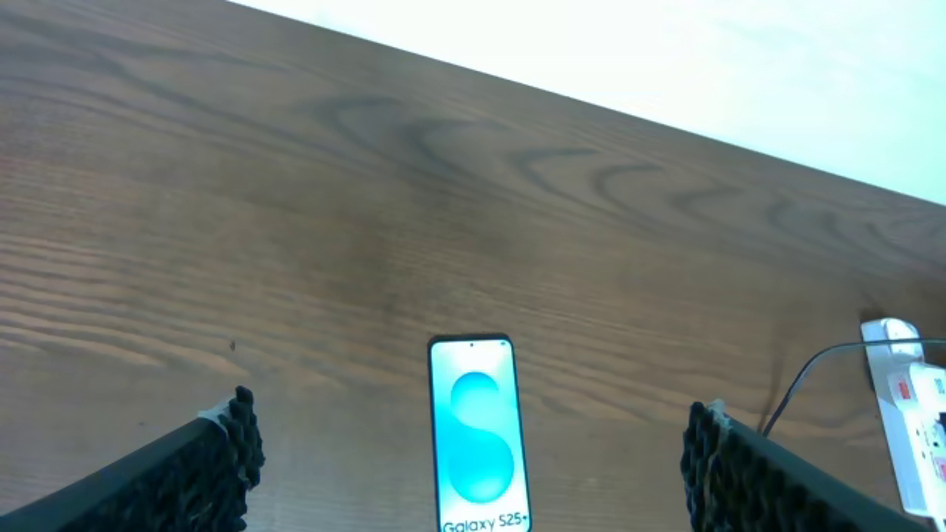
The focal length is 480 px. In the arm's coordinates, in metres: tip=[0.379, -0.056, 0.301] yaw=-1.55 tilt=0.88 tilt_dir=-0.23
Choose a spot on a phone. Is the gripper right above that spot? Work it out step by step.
Phone: pixel (481, 481)
Spot straight below the gripper: (356, 454)
Error right in the image ≈ 0.099 m
Error up in the image ≈ -0.018 m
Image right, in the arm's axes = (cos(yaw), sin(yaw)) = (cos(-1.55), sin(-1.55)) = (0.021, -1.000)
Image up, in the arm's axes = (-sin(yaw), cos(yaw)) = (1.000, 0.021)
Move = error right × image right + error up × image up = 0.099 × (0.021, -1.000) + (-0.018) × (1.000, 0.021) = (-0.016, -0.099) m
Target = tip + move = (0.379, -0.056) + (-0.016, -0.099) = (0.363, -0.155) m
Length of the move = √((-0.016)² + (-0.099)²) = 0.100 m
Lined up (within 0.02 m)? 0.100 ≥ 0.02, so no
